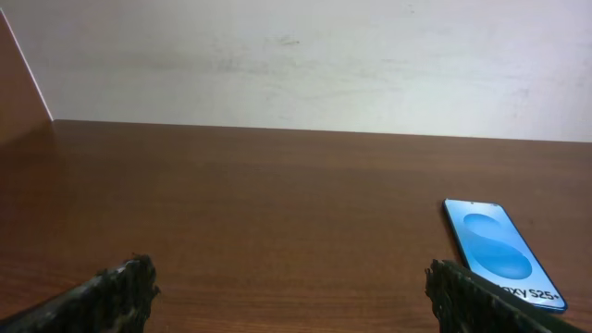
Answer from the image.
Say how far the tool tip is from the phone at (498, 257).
324 millimetres
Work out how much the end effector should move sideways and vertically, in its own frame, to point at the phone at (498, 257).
220 millimetres right, 159 millimetres down
